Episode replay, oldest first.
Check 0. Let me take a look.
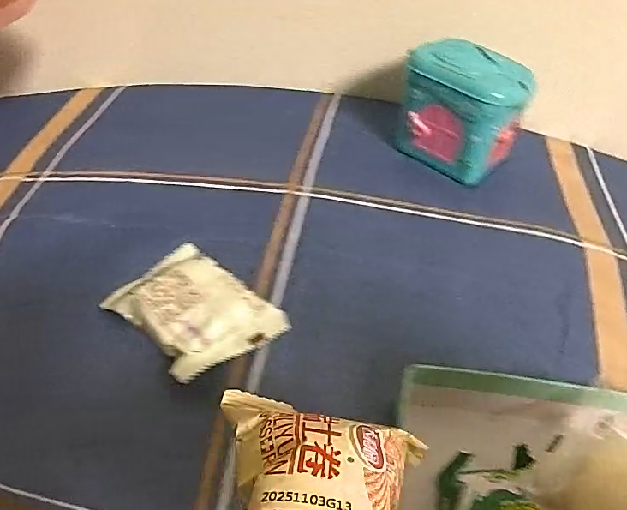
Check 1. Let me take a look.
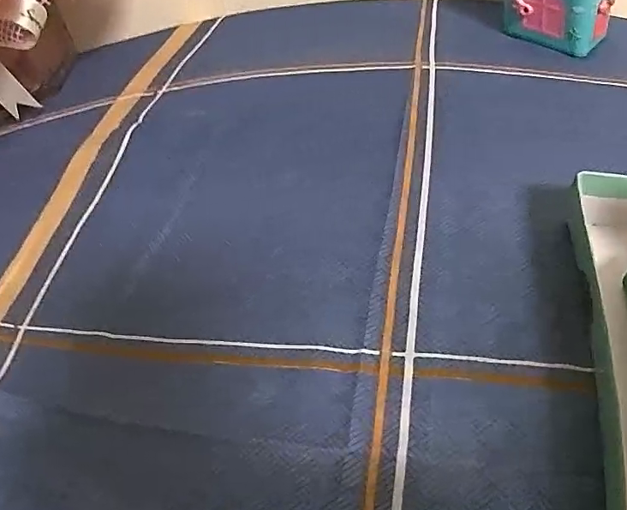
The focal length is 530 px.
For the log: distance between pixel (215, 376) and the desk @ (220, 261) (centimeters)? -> Approx. 6.5 centimetres.
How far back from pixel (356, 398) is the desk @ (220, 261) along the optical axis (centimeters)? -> Approx. 6.2 centimetres.
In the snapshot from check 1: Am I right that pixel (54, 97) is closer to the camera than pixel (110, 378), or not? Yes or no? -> No.
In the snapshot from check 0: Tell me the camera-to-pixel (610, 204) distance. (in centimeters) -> Approx. 38.4 centimetres.
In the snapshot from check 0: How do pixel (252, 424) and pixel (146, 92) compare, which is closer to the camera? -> Pixel (252, 424).
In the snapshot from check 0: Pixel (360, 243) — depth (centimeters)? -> Approx. 32.0 centimetres.
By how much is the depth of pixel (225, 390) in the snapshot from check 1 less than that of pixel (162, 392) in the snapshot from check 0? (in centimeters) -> 3.9 centimetres.
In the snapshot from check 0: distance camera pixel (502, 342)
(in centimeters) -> Approx. 27.6 centimetres.
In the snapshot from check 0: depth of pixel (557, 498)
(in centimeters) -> Approx. 18.6 centimetres.
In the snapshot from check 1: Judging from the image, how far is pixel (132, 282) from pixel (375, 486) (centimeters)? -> Approx. 16.1 centimetres.
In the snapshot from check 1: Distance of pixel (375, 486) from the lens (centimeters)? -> Approx. 16.9 centimetres.
